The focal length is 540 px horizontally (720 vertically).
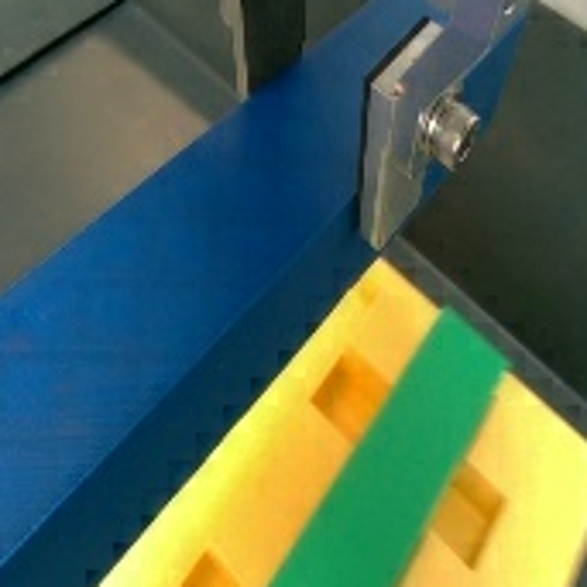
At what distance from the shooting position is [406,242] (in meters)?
0.379

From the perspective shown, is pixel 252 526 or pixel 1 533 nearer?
pixel 1 533

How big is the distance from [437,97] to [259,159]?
0.046 meters

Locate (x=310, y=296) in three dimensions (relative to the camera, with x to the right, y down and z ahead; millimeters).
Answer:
(4, 1, 138)

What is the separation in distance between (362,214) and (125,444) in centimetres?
7.1

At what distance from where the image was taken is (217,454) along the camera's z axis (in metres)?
0.262

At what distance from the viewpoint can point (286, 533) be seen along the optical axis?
239 millimetres

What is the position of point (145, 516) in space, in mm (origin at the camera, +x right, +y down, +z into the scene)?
(-33, 37, 120)

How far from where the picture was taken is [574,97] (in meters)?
0.279

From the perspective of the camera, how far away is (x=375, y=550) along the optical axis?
21.2cm

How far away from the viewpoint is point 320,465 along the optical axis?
0.254 m

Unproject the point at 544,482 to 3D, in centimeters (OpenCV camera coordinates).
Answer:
(12.1, 6.8, 25.8)

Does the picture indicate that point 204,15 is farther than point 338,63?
Yes

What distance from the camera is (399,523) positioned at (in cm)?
21.7

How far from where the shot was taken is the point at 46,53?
440mm

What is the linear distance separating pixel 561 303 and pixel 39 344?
0.997ft

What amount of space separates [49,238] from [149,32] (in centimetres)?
17.8

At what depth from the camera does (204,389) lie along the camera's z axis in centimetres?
11.6

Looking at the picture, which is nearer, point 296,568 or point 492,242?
point 296,568

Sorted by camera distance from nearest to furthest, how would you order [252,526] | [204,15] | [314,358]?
[252,526], [314,358], [204,15]

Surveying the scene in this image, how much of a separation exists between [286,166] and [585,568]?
26.4 cm

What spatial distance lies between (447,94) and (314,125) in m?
0.038

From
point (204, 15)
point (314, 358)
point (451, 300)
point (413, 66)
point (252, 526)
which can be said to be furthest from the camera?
point (204, 15)
